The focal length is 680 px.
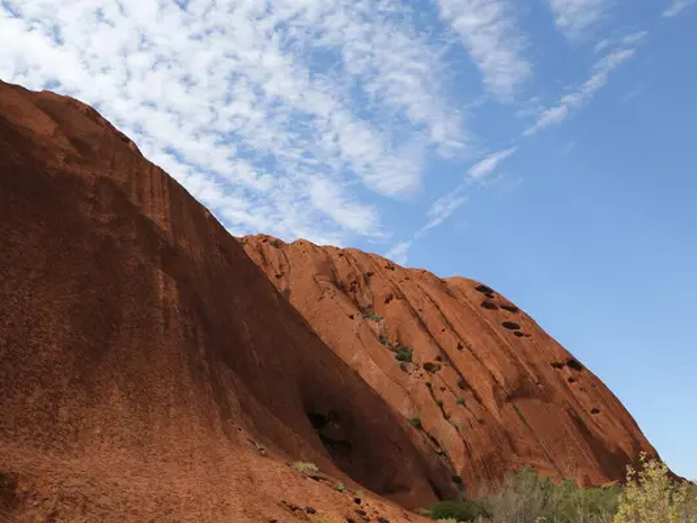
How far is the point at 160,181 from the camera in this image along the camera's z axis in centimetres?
2960

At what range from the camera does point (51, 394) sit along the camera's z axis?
52.7ft

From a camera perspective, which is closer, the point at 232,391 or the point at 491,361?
the point at 232,391

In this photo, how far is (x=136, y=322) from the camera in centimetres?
2068

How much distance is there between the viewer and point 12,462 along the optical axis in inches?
504

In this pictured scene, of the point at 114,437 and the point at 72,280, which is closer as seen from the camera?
the point at 114,437

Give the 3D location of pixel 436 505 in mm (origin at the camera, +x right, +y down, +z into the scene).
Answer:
(3627, 10092, 28222)

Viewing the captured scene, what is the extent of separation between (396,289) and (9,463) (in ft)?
139

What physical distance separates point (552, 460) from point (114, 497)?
36254mm

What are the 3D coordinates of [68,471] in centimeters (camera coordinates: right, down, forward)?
(-554, 416, 1360)

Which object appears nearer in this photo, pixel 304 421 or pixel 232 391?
pixel 232 391

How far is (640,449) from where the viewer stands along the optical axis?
53.5m

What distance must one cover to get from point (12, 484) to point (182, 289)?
1219cm

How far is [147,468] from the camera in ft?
51.2

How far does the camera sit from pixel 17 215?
64.5 feet

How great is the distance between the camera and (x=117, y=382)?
59.6 feet

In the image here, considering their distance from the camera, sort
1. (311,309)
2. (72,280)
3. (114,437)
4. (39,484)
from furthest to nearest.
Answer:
(311,309)
(72,280)
(114,437)
(39,484)

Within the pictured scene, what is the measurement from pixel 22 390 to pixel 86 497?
3.89 meters

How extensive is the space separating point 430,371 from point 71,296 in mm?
30757

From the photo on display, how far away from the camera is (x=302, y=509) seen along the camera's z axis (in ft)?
54.7

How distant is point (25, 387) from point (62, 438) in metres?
1.55

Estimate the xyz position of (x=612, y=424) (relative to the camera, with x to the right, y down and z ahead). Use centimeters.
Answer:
(2063, 1272, 5309)

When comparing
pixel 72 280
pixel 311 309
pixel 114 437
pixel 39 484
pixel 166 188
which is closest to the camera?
pixel 39 484
